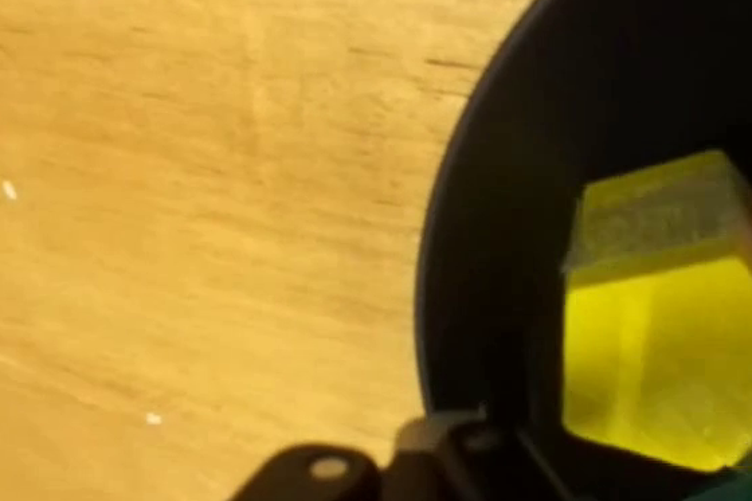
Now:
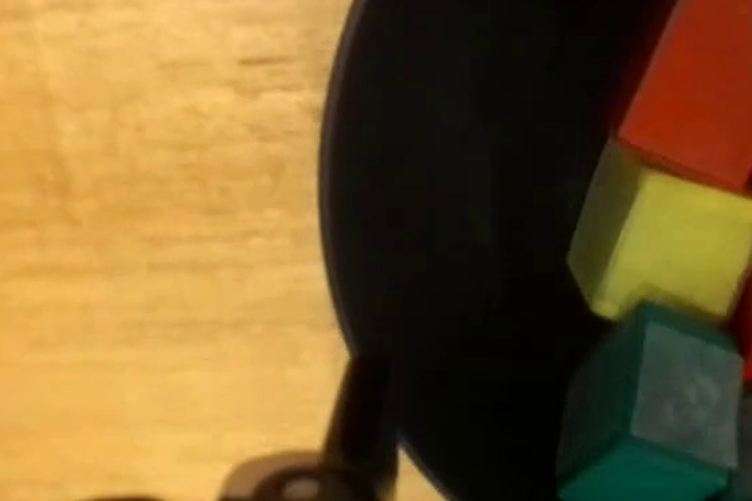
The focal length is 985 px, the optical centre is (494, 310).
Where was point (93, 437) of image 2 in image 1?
[251, 376]
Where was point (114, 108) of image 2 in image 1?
[303, 81]
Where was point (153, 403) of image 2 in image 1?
[306, 362]
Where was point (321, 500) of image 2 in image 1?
on the gripper
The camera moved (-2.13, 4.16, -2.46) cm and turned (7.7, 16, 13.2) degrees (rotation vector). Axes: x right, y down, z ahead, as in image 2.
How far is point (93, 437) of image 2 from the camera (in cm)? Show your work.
Match in image 1: (251, 376)
Lens distortion: small
Without the rotation = (251, 376) rotated by (-7.7, -16, -13.2) degrees = (-37, 623)
Shift in y = 623 - 437 = 186 px
Pixels from centre = 623 - 310 = 313 px
Depth = (focal length × move down - pixels from centre × move ahead) / shift = (985 × 4.16 - 313 × (-2.46)) / 186 = (4097.6 - (-769.98)) / 186 = 4867.58 / 186 = 26.2 cm
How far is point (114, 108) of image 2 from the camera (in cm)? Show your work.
Match in image 1: (303, 81)
Lens distortion: small
Without the rotation = (303, 81) rotated by (-7.7, -16, -13.2) degrees = (-36, 287)
Shift in y = 287 - 108 = 179 px
Pixels from centre = 287 - 310 = -23 px
Depth = (focal length × move down - pixels from centre × move ahead) / shift = (985 × 4.16 - (-23) × (-2.46)) / 179 = (4097.6 - 56.58) / 179 = 4041.02 / 179 = 22.6 cm
